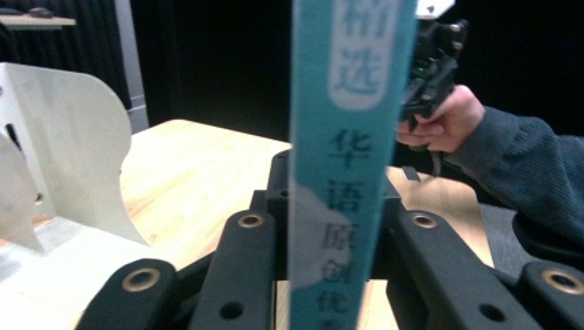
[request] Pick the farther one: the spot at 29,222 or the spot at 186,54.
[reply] The spot at 186,54.
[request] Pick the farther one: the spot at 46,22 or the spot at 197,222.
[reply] The spot at 46,22.
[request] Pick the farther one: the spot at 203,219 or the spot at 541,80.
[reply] The spot at 541,80.
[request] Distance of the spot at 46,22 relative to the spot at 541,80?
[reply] 179.9 cm.
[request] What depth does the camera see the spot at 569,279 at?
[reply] 5.7 cm.
